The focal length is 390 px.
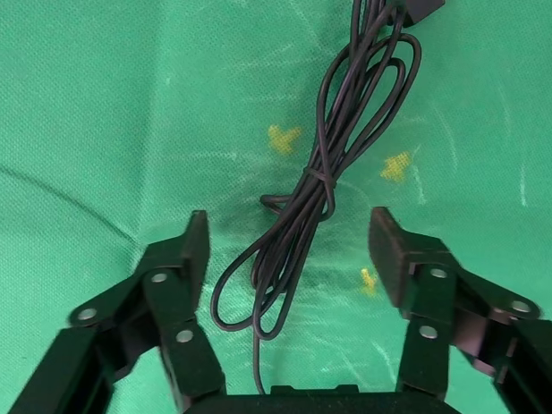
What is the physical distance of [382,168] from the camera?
18.4 cm

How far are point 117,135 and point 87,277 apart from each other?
6.5cm

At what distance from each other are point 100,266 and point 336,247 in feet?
0.360

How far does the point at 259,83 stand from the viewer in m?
0.166

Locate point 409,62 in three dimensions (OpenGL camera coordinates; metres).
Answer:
(0.059, 0.064, -0.174)

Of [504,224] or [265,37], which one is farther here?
[504,224]

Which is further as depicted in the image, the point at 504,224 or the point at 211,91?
the point at 504,224

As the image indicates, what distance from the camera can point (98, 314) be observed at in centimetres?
9.7

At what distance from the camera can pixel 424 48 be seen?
0.174 metres

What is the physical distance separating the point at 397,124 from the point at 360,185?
0.032 meters

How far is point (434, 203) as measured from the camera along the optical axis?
0.632ft

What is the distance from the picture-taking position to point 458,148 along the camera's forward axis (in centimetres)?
18.8

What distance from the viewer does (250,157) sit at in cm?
17.2

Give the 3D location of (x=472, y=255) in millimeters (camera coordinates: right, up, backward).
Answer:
(102, -25, -203)

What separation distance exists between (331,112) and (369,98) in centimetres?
2.4

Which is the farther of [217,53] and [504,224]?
[504,224]

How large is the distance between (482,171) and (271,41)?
0.119 m

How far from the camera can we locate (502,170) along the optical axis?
0.638 ft

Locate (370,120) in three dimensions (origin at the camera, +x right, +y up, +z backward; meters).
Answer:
(0.041, 0.038, -0.171)

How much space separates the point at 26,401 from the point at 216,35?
0.139 meters

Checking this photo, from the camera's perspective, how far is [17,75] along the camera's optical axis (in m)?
0.149
